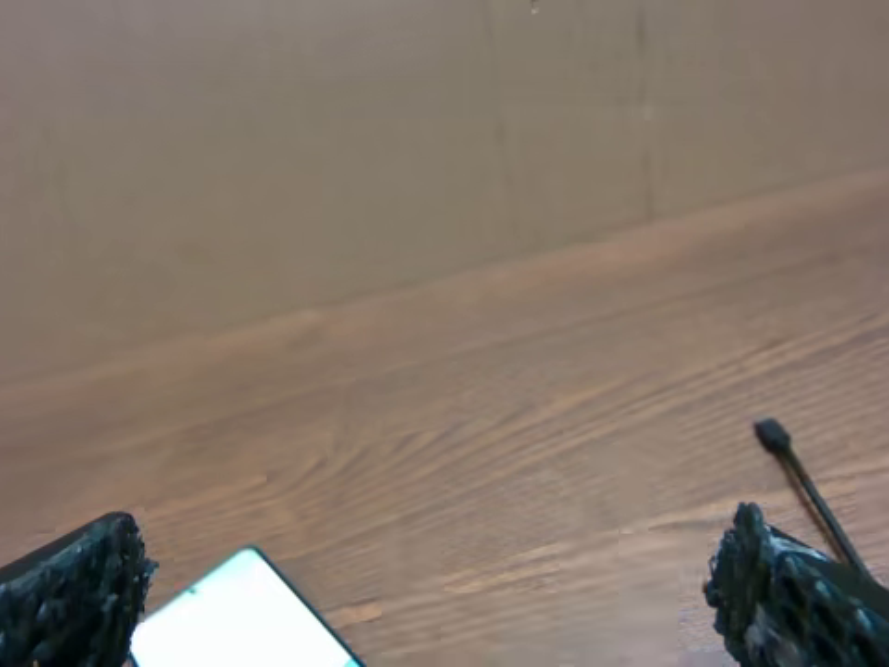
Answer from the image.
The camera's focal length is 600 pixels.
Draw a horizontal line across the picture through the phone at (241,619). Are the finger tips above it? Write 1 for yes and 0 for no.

1

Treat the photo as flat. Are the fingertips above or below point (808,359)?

below

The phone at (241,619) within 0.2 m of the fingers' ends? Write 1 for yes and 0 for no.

0

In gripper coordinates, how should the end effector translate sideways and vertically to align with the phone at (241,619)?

left: 0.099 m, then down: 0.186 m

